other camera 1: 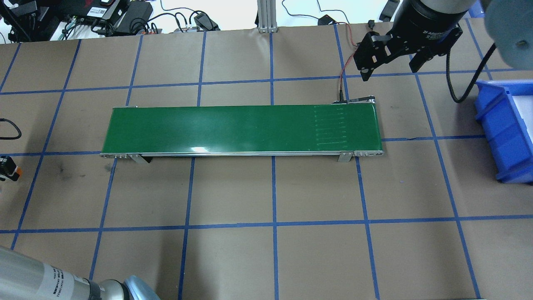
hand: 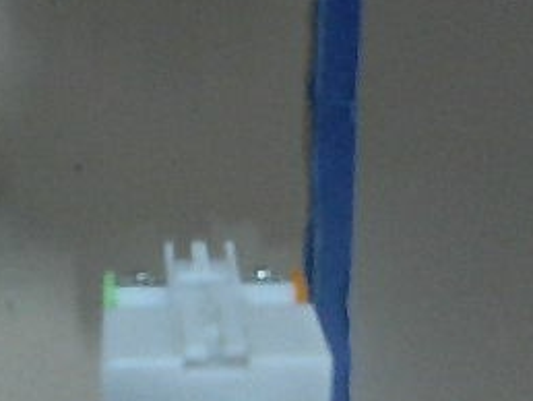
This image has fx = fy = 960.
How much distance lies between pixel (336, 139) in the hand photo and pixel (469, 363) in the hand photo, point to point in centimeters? 5.8 cm
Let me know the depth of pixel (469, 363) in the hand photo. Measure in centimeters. 21.0 cm
